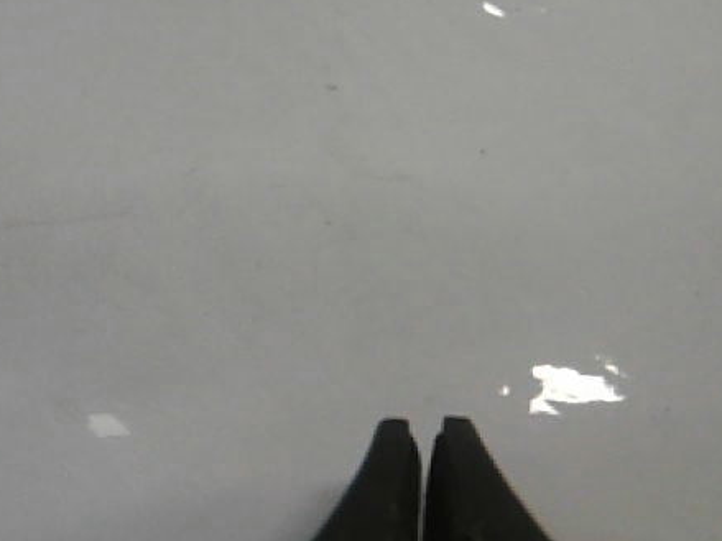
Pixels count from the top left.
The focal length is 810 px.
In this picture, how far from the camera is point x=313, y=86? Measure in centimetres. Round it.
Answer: 15 cm
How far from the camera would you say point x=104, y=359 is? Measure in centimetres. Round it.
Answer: 15 cm
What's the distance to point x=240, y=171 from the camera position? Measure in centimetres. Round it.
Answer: 15 cm
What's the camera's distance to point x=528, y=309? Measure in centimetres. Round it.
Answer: 14 cm
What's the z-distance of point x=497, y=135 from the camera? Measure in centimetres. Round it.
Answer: 15 cm
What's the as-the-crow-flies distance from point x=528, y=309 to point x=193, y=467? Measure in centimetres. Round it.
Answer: 7 cm
